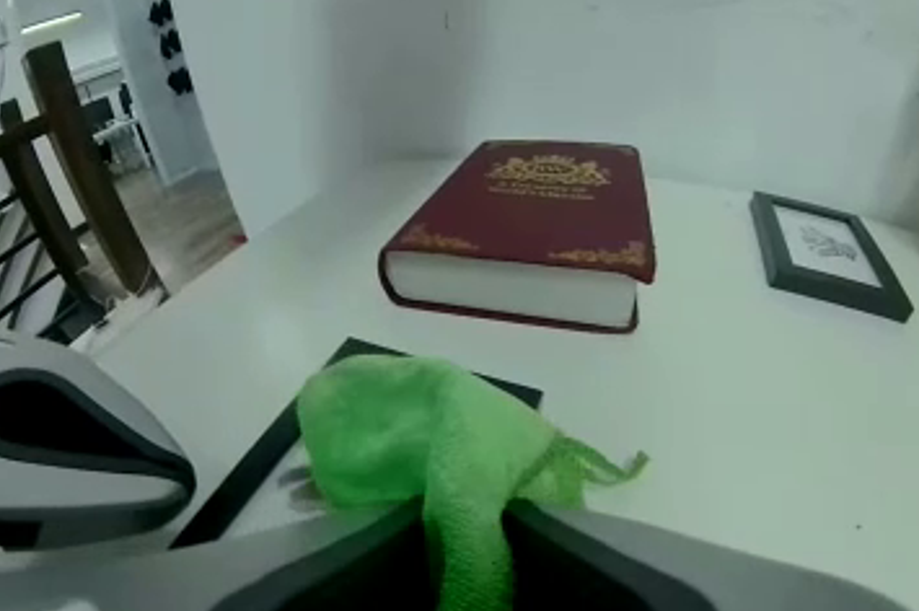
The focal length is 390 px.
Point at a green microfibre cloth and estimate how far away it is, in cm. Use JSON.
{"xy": [394, 428], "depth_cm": 12.1}
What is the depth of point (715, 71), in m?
0.307
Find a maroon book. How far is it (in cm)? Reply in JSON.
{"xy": [537, 229], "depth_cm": 22.7}
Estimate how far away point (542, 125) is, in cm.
41.4
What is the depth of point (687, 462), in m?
0.152
